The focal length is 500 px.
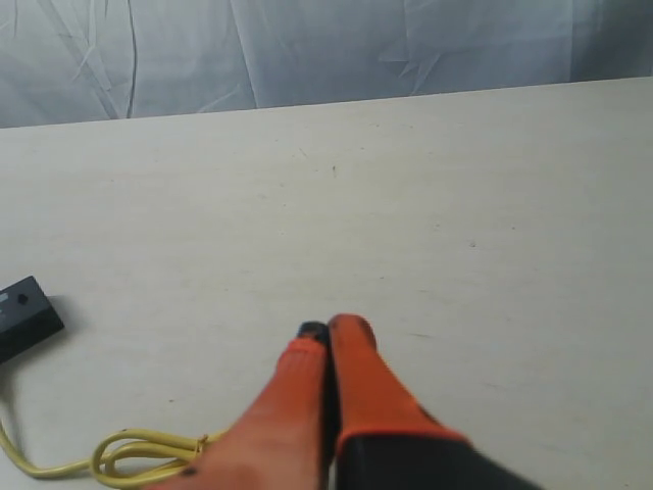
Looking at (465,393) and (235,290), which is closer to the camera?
(465,393)

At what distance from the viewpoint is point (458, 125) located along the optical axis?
1.910ft

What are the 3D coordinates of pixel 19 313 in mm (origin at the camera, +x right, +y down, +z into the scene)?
(-220, 64, 366)

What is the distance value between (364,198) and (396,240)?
0.073 metres

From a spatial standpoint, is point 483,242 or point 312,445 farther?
point 483,242

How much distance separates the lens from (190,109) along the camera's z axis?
841 millimetres

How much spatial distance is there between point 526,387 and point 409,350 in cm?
7.2

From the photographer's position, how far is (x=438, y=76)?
0.749 m

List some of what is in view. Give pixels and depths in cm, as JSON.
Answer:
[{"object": "coil", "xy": [134, 451], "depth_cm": 28.2}]

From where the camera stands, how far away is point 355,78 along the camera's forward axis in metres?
0.770

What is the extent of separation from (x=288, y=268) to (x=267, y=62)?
468 mm

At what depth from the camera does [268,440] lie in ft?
0.231

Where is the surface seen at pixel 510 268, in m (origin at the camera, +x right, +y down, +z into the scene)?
(0.140, 0.033, 0.380)

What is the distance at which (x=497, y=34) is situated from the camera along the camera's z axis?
70.5cm

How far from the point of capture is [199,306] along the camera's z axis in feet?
1.272

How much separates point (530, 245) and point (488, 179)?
0.104m

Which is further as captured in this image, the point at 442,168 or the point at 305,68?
the point at 305,68

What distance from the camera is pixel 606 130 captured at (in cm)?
53.2
